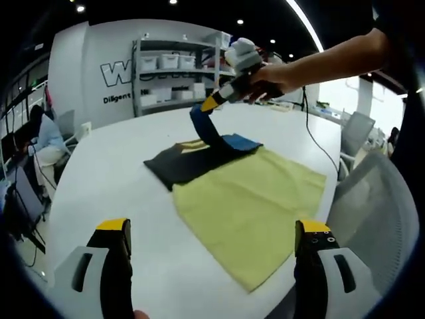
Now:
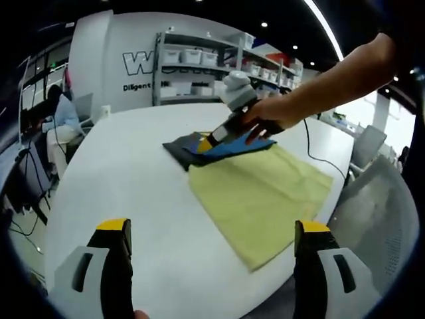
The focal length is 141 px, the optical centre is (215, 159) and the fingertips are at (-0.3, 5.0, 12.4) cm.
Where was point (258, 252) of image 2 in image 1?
[254, 272]
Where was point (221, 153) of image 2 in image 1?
[205, 165]
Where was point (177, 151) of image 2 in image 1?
[160, 169]
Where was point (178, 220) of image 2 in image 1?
[169, 248]
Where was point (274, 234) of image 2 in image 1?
[269, 250]
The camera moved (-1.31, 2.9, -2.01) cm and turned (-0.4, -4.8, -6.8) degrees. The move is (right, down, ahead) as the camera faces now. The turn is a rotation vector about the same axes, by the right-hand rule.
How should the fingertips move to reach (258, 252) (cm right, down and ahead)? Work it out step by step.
Same point in image 1: (254, 272)
Lens distortion: too large to triangulate
Estimated depth ≈ 15.6 cm
Right of the camera ≈ 6.0 cm
Down from the camera ≈ 12.7 cm
Offset = (right, down, depth) − fingertips = (6.0, 12.7, 15.6) − (-0.3, 5.0, 12.4) = (6.3, 7.7, 3.2) cm
Is that point where the fingertips would close? no
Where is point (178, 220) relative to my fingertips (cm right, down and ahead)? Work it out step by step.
Same point in image 1: (169, 248)
Lens distortion: too large to triangulate
Estimated depth ≈ 19.5 cm
Right of the camera ≈ -5.5 cm
Down from the camera ≈ 9.3 cm
Offset = (right, down, depth) − fingertips = (-5.5, 9.3, 19.5) − (-0.3, 5.0, 12.4) = (-5.2, 4.3, 7.1) cm
Is that point where the fingertips would close? no
